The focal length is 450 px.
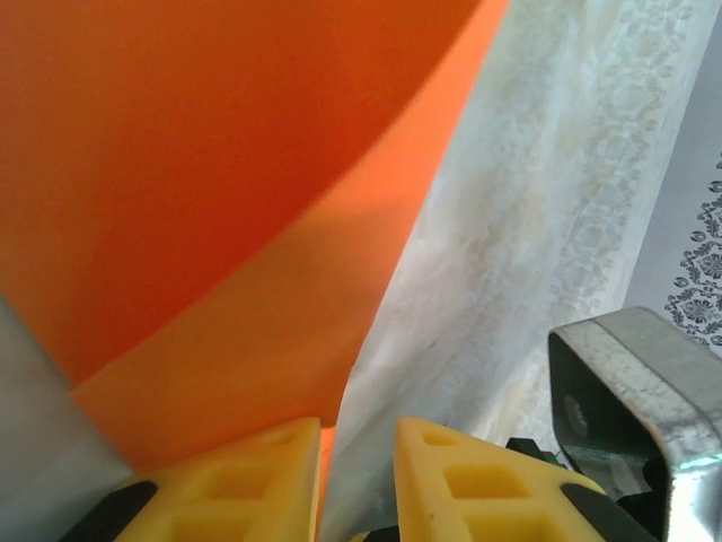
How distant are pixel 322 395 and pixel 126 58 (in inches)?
2.63

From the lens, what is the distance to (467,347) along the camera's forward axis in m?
0.16

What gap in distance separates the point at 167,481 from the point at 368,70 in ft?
0.23

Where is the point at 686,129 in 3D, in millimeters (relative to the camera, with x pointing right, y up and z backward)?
(383, 167, -505)

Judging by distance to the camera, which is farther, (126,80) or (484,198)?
(484,198)

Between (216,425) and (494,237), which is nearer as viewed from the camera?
(216,425)

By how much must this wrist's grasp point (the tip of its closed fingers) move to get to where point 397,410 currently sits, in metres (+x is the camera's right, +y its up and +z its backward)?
(0.012, -0.005, -0.035)

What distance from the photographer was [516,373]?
221 mm

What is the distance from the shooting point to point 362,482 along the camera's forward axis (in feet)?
0.41

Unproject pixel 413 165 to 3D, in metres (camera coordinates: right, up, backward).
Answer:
(0.012, 0.022, -0.091)

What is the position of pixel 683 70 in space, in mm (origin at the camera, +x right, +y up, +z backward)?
(257, 159, -343)

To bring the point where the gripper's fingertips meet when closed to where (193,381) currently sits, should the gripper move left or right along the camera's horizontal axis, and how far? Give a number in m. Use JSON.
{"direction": "left", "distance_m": 0.025}

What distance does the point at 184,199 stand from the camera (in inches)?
2.25

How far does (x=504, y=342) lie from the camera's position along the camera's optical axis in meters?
0.19

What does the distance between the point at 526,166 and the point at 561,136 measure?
0.03 meters

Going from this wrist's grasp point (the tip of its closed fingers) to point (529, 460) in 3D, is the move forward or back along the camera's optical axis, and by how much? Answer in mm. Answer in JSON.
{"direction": "back", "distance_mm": 23}

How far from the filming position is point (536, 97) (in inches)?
5.46

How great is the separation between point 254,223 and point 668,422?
0.241 feet

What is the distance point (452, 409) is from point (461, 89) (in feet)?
0.37

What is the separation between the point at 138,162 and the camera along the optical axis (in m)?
0.05

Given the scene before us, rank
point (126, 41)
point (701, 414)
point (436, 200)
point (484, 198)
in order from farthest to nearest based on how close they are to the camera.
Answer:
point (484, 198), point (436, 200), point (701, 414), point (126, 41)

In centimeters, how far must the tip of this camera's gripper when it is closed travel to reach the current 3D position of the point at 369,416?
2.3

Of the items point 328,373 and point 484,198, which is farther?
point 484,198

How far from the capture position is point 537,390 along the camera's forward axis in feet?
0.89

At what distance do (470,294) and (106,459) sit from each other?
0.11m

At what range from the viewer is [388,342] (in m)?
0.11

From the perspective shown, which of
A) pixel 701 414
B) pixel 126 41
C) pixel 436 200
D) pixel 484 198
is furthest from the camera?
pixel 484 198
